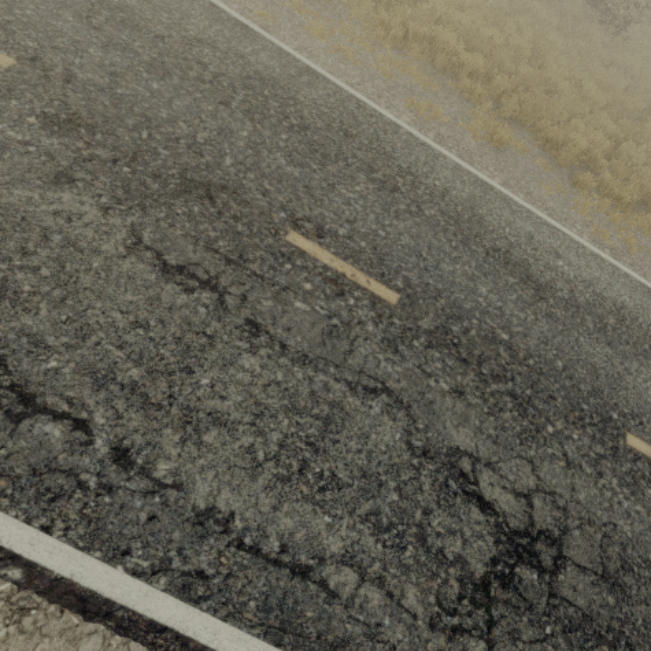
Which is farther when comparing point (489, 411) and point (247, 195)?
point (247, 195)

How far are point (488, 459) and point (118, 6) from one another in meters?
7.60

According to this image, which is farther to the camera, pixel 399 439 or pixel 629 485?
pixel 629 485

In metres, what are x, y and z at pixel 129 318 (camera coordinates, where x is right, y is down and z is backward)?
(-1.76, -0.06, -4.18)

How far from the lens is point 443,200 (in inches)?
260

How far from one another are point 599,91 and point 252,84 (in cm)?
945

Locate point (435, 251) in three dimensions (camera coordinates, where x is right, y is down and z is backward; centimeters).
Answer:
(152, -101, -591)

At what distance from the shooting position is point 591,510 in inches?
182

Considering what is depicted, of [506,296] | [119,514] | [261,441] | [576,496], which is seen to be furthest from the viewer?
[506,296]

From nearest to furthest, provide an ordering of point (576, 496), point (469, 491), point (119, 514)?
1. point (119, 514)
2. point (469, 491)
3. point (576, 496)

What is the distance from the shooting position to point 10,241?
166 inches

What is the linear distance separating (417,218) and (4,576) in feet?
18.4

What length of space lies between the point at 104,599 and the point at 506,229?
21.9 ft

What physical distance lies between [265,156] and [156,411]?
352 cm

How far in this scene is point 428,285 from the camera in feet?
18.1

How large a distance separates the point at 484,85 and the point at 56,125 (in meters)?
8.25

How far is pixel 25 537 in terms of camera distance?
10.7 feet

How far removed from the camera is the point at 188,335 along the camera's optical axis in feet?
14.0

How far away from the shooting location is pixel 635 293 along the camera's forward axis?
23.4 feet

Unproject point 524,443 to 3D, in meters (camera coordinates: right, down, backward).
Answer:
(2.28, 1.34, -4.79)

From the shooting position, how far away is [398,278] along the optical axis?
5424 millimetres

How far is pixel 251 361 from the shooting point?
432cm

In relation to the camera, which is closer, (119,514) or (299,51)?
(119,514)
